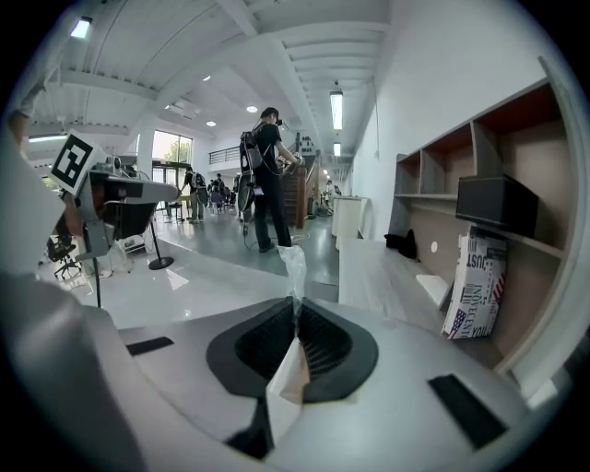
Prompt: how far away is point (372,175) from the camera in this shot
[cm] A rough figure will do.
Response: 187 centimetres

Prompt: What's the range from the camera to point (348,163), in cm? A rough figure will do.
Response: 438 centimetres

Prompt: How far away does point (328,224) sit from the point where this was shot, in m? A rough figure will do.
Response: 3.82 metres

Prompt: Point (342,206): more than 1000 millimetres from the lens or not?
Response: Yes

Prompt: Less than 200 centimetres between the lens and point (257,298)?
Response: Yes

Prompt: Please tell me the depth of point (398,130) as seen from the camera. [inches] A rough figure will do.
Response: 35 inches

